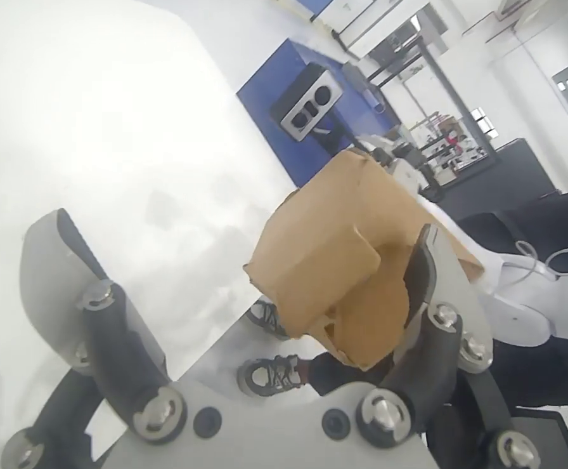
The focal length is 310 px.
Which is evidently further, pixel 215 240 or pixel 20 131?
pixel 215 240

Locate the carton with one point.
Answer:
(336, 240)

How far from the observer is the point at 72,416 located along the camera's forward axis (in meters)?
0.08

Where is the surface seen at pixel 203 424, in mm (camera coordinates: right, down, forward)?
(-15, 36, 59)

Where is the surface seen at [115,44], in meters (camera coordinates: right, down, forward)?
(-0.273, -0.306, 0.447)

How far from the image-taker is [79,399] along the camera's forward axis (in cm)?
7.9

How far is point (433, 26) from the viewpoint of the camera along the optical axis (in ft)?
18.41

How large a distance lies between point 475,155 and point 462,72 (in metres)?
5.42

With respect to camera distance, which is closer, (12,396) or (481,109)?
(12,396)

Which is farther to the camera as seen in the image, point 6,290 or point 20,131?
point 20,131

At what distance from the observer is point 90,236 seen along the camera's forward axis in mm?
302

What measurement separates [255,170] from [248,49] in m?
2.68

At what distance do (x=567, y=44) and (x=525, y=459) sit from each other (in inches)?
306.96

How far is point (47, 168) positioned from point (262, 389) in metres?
1.03

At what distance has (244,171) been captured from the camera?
556 mm

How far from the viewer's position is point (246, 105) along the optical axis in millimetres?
726

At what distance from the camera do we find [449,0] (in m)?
5.38

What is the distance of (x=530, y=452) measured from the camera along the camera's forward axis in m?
0.07
